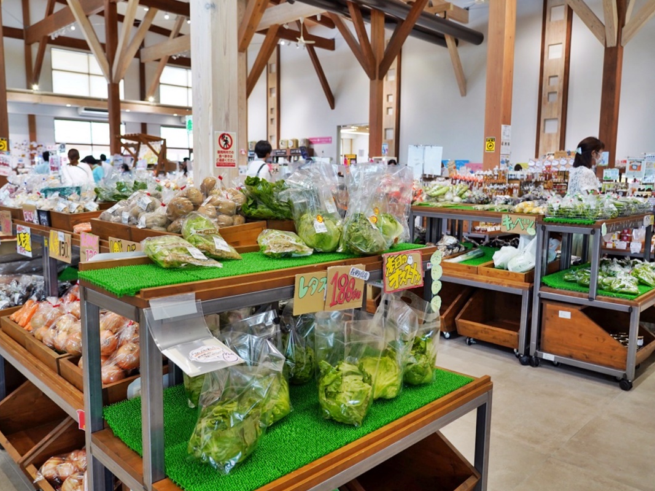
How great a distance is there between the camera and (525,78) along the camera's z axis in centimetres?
1144

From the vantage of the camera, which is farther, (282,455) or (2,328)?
(2,328)

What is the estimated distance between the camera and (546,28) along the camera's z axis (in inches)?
434

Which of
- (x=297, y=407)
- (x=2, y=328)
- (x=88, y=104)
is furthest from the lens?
(x=88, y=104)

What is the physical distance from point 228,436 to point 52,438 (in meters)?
1.24

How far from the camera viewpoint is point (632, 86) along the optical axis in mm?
10078

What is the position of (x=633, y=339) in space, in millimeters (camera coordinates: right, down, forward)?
(1962, 601, 3459)

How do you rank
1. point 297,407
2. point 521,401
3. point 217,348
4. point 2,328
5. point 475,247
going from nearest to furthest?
point 217,348 → point 297,407 → point 2,328 → point 521,401 → point 475,247

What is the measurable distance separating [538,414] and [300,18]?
9018 millimetres

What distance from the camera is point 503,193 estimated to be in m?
5.30

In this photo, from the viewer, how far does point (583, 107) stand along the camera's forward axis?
1069 centimetres

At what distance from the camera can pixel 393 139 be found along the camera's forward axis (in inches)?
544

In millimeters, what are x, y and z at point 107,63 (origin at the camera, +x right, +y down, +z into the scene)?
(-4674, -3870, 11411)

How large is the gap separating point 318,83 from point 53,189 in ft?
43.4

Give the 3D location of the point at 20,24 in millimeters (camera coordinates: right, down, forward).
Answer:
(-8843, -6374, 15448)

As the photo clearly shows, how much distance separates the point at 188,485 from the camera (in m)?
1.24

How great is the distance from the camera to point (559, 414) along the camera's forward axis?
3.13 m

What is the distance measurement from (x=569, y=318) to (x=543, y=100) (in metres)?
8.74

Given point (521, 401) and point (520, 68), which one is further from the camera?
point (520, 68)

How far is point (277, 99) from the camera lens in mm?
16884

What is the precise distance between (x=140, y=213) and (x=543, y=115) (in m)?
10.9

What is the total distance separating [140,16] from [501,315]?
647 inches

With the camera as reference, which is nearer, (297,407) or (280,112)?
(297,407)
